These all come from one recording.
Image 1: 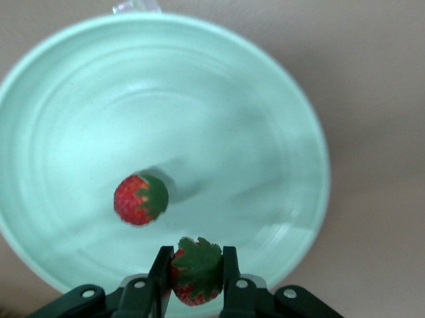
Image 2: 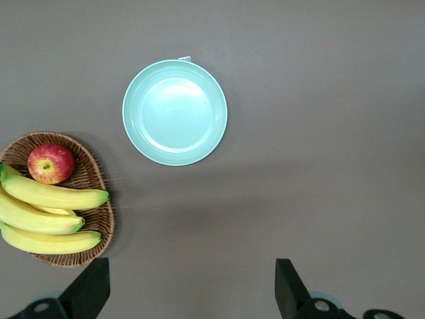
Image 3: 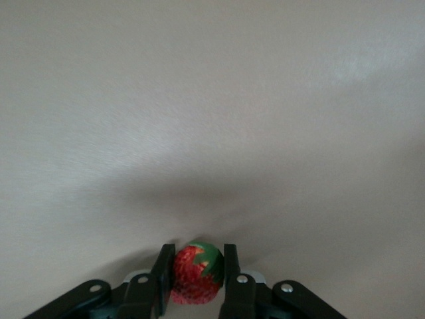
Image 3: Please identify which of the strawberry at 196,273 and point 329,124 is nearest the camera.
strawberry at 196,273
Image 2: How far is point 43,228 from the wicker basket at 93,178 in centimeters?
12.4
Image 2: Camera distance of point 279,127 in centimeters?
55.7
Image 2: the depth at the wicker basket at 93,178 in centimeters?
54.1
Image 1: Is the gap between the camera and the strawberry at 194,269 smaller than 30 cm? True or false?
True.
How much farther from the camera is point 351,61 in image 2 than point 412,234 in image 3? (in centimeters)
33.9
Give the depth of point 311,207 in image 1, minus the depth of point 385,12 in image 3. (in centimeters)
-3.0
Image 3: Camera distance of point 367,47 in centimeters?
19.9
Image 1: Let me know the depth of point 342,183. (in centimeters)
19.1
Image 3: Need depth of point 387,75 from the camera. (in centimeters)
20.1
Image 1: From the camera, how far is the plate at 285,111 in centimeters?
15.5
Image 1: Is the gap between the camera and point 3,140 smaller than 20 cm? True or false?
True.
